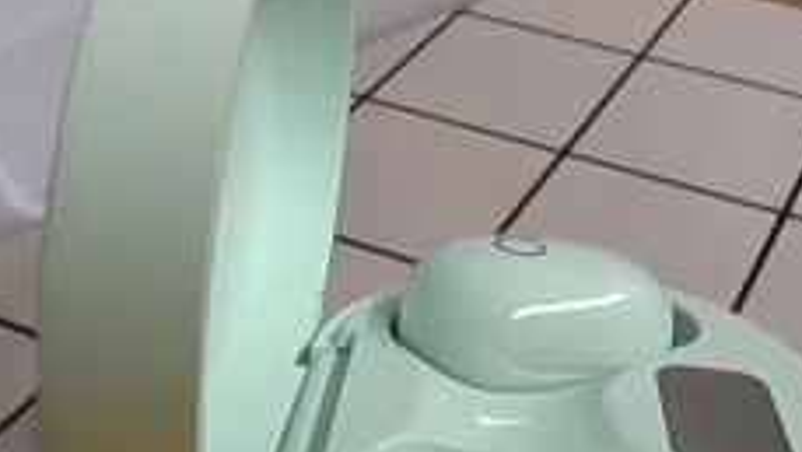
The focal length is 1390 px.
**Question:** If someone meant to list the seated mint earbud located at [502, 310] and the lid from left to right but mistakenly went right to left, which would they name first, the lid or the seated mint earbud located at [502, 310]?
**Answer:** The seated mint earbud

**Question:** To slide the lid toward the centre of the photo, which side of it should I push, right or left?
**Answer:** Left

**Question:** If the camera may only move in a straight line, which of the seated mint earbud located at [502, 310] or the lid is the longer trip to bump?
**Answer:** The seated mint earbud

